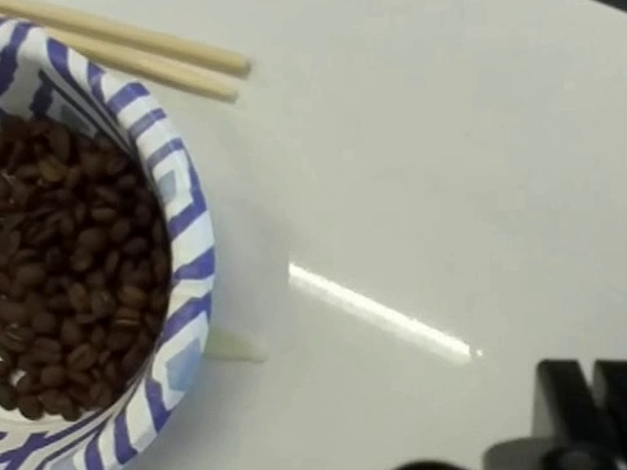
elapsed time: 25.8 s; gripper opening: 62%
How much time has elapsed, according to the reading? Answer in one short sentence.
The elapsed time is 25.8 s.
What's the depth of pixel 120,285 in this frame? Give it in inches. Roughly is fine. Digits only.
12
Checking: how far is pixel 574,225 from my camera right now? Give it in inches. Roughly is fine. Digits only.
11
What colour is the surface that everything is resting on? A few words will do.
White or pale grey
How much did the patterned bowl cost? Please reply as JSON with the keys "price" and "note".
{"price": null, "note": "The photo doesn't show what the bowl cost, so I can't tell."}
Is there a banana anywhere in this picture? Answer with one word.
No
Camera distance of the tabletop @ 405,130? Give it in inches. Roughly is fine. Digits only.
12
